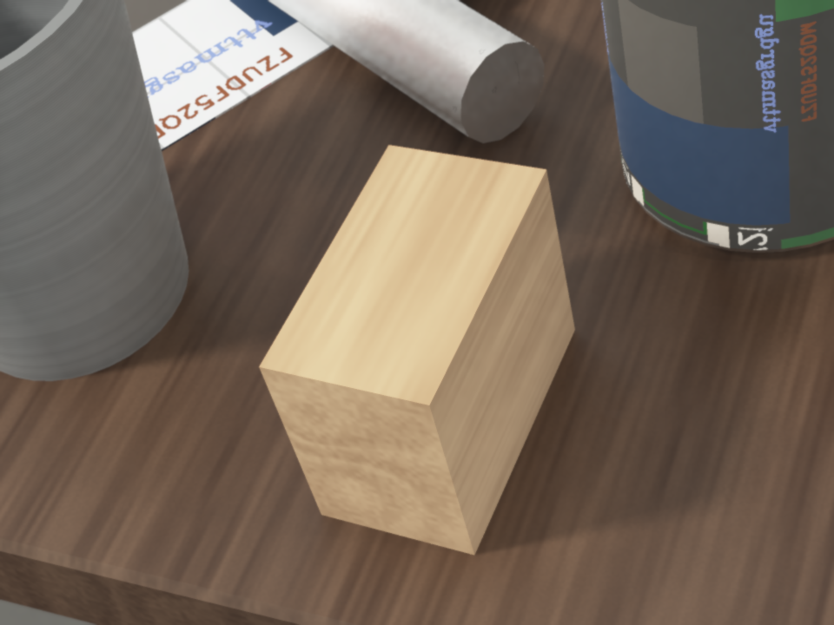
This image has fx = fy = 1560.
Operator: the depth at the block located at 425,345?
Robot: 28.3 centimetres
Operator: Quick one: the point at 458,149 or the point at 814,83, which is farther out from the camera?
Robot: The point at 458,149
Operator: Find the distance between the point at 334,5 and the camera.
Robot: 40.0 centimetres
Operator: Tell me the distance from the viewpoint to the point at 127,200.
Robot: 33.5 centimetres
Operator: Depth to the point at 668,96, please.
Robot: 31.9 centimetres
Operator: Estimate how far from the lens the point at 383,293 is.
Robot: 29.3 centimetres
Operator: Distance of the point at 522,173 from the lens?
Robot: 30.7 centimetres
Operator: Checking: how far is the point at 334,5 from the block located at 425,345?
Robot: 14.6 centimetres
